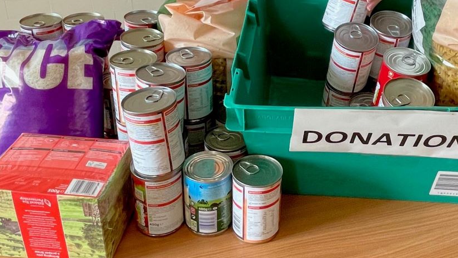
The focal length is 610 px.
> how long the can with red label seen at x=154, y=130 in real life
(a) 11.3 cm (b) 49.1 cm (c) 23.6 cm (d) 102.4 cm
(a) 11.3 cm
> How big is the can lid seen at x=149, y=100 along its longest side?
(a) 7.4 cm (b) 35.1 cm (c) 16.1 cm
(a) 7.4 cm
> How wide is the can with red label seen at x=154, y=130 where the fingers would close on it?
(a) 28.1 cm (b) 56.9 cm (c) 13.9 cm (d) 6.8 cm
(d) 6.8 cm
> Next, the distance between the purple bag of rice seen at x=41, y=87 and the can lid seen at x=149, y=100.
(a) 21.8 cm (b) 42.3 cm
(a) 21.8 cm
